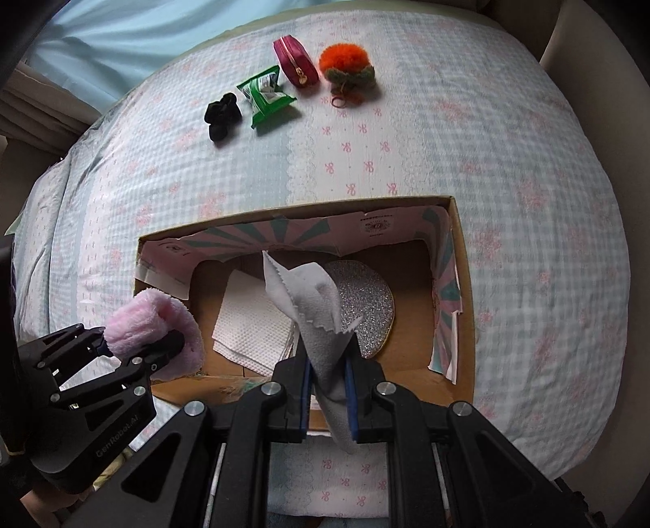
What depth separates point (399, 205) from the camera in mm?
173

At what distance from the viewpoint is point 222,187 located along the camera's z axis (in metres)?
0.318

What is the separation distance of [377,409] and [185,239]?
0.231 m

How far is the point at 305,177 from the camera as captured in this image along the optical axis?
0.293 metres

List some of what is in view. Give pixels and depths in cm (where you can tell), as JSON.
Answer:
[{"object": "light blue curtain", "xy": [122, 37]}, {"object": "cardboard box", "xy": [467, 311], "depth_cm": 15.1}, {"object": "bed", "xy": [528, 170]}]

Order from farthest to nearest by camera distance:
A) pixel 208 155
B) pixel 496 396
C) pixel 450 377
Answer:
pixel 208 155 > pixel 496 396 > pixel 450 377

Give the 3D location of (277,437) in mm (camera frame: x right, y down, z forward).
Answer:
(-15, 49, 64)

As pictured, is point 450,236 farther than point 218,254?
No

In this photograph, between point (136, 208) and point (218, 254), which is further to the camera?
point (136, 208)

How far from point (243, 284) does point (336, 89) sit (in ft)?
0.998

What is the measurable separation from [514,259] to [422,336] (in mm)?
145

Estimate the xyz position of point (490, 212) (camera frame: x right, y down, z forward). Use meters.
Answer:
(0.194, -0.077, 0.241)

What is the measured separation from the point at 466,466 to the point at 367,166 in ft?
0.977

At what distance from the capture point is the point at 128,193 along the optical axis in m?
0.365

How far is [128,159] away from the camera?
1.267 feet

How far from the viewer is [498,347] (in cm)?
22.3

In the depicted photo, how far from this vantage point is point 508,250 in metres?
0.232

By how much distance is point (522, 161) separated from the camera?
230 millimetres
